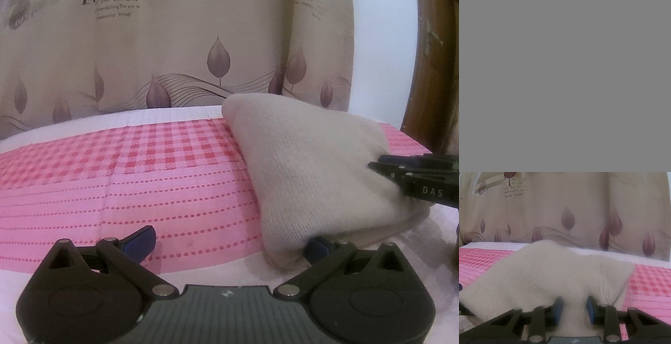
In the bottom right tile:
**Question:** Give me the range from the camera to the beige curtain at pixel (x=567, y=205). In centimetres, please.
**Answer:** ~45.1 cm

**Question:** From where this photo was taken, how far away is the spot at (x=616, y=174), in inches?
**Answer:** ~12.1 in

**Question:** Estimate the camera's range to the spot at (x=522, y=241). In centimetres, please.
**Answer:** ~55.4 cm

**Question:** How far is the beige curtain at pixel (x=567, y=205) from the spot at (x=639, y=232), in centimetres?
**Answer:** ~27.1 cm

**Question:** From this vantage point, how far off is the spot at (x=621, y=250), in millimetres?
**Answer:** ~420 mm

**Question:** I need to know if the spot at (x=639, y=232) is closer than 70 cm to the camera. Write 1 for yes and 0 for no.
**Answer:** 1

